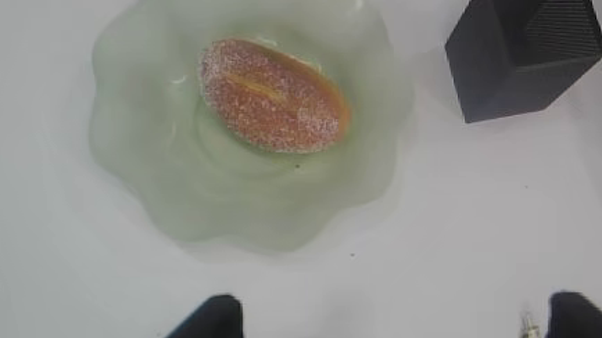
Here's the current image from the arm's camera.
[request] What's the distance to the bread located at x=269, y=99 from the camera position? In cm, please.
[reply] 46.1 centimeters
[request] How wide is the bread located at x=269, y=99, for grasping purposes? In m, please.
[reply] 0.065 meters
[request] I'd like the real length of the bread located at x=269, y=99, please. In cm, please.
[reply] 11.0 centimeters
